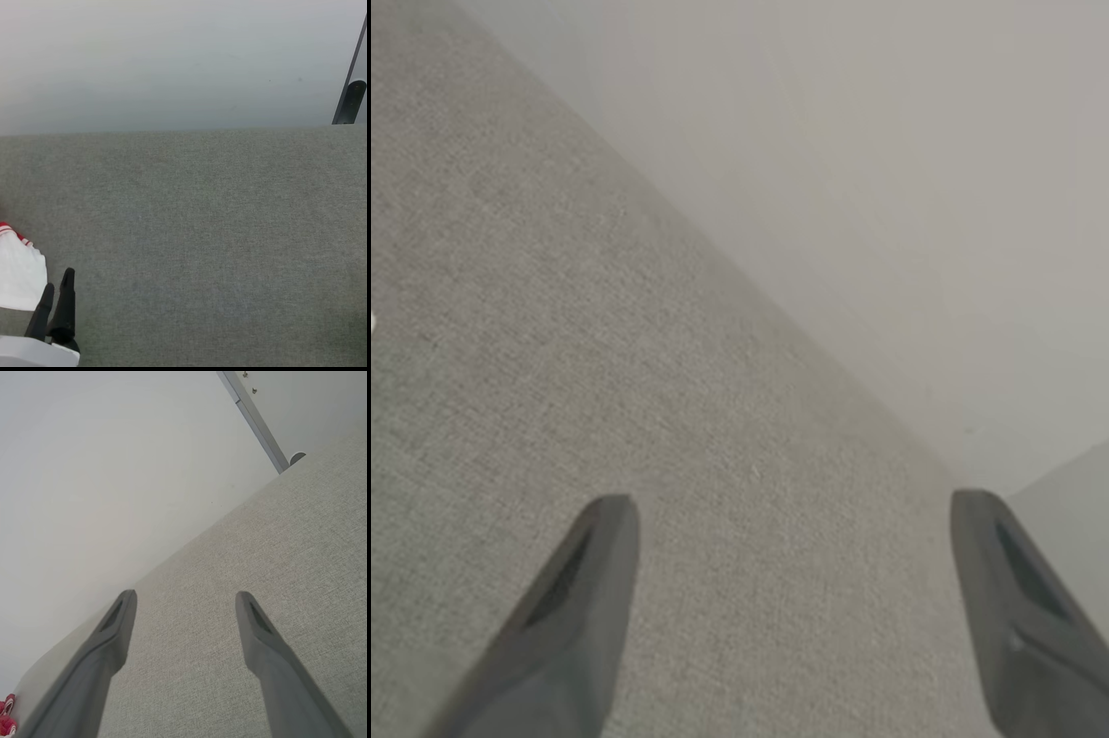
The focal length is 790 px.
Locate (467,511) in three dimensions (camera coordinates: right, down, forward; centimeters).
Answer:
(-6.6, 3.5, 19.7)

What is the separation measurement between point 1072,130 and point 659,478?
1.537 ft

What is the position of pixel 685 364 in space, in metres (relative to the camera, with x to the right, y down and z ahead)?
(-0.020, -0.002, 0.296)

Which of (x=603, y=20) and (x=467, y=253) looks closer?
(x=467, y=253)

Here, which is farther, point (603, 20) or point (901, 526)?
point (603, 20)

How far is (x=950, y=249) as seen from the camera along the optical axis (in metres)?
0.642

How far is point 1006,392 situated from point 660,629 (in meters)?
0.574

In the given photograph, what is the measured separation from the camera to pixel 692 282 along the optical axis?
340 mm

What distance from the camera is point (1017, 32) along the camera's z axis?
1.736ft

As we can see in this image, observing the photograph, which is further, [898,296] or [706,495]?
[898,296]

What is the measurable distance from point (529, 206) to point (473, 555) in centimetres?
14.3

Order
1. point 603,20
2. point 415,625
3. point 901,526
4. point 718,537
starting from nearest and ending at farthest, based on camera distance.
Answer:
point 415,625, point 718,537, point 901,526, point 603,20

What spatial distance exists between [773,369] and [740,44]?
0.319 meters

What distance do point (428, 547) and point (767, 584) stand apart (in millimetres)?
108

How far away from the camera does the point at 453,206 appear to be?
26.1 centimetres

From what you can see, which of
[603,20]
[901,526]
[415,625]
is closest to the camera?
[415,625]

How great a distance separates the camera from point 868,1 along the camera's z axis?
1.743 feet

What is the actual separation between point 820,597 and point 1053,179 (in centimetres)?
45.0

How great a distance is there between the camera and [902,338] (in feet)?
2.298

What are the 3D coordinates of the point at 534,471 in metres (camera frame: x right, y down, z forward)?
(-0.055, 0.028, 0.218)

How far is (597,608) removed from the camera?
0.082 m

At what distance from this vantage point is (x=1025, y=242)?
0.627 m

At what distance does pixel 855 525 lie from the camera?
12.12 inches
